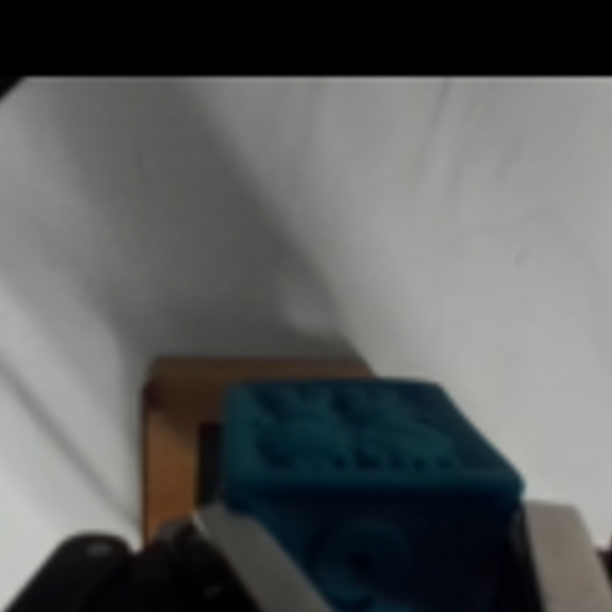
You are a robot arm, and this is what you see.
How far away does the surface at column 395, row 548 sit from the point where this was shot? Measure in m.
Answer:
0.112 metres
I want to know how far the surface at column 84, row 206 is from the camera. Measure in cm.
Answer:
23.2 centimetres
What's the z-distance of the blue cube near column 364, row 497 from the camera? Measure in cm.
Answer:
11.1 centimetres
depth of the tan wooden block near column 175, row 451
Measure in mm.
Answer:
211 millimetres
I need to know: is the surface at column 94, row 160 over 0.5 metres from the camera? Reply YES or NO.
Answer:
NO
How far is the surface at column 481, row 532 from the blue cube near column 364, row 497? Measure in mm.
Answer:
23 millimetres
